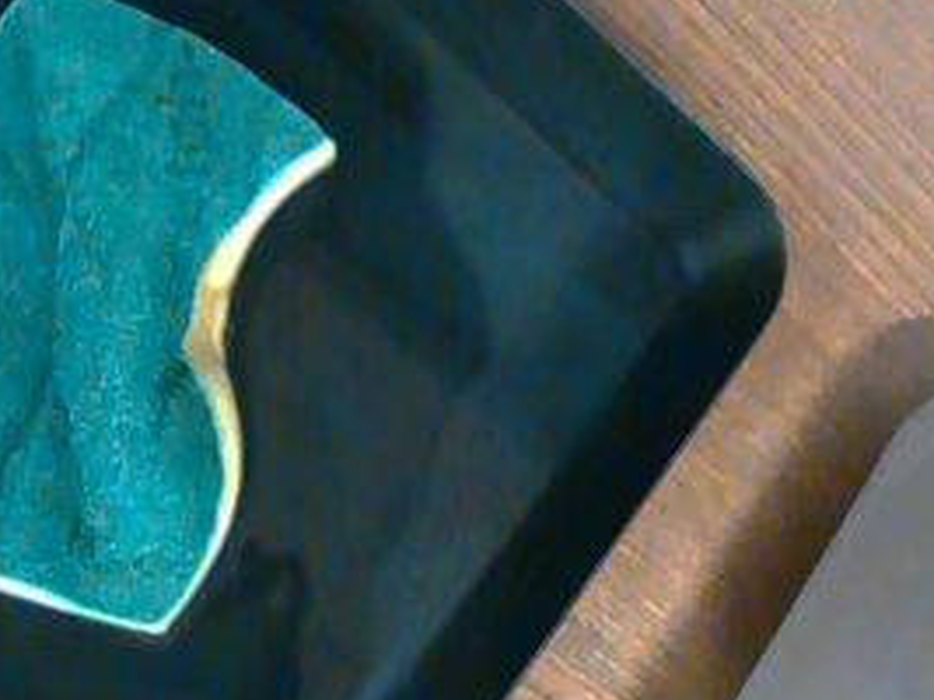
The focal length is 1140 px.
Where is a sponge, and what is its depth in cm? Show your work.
Pixel: (61, 481)
Endpoints: (6, 593), (183, 33)
Apparent size = √((183 − 6)² + (593 − 33)²) = 587 px
Physical size ≈ 11.6 cm
Depth = focal length × physical size / apparent size = 1140 × 11.6 / 587 = 22.5 cm
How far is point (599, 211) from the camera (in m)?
0.293
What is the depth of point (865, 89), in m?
0.332
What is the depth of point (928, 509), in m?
0.322
